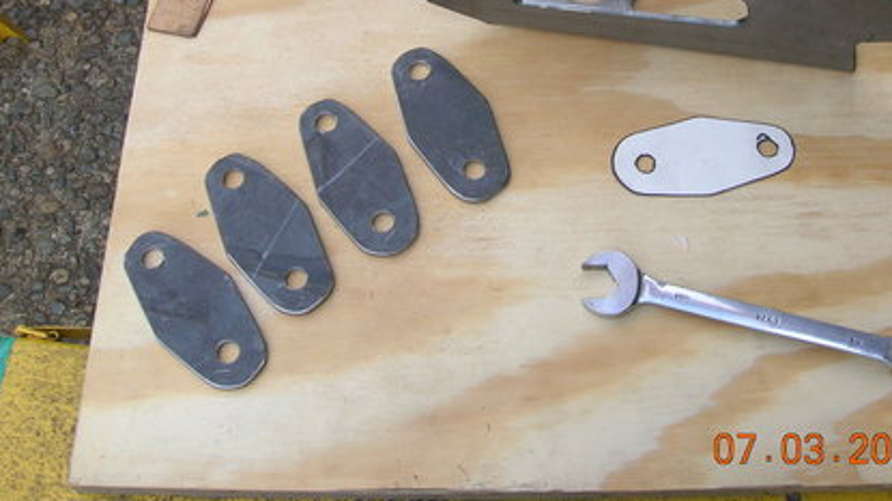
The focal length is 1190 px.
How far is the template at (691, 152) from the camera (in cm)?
71.7
